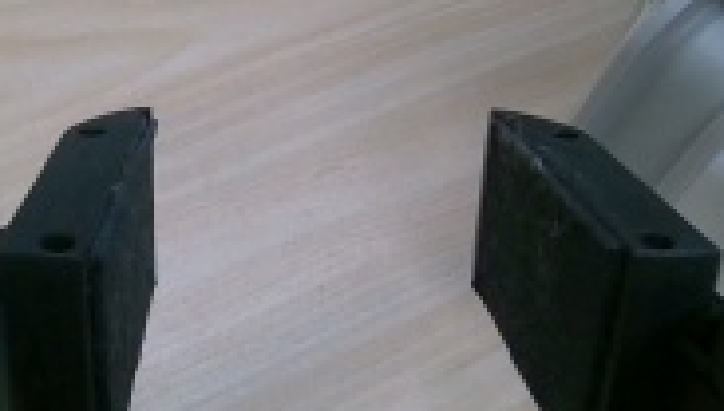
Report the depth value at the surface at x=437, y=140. The depth is 24 centimeters.
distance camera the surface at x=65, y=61 About 22 centimeters.
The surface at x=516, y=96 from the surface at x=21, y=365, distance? Around 20 centimeters, point to point.
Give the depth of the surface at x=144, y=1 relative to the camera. About 25 centimeters.
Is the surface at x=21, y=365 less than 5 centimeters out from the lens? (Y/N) N
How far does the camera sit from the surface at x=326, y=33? Depth: 26 centimeters.
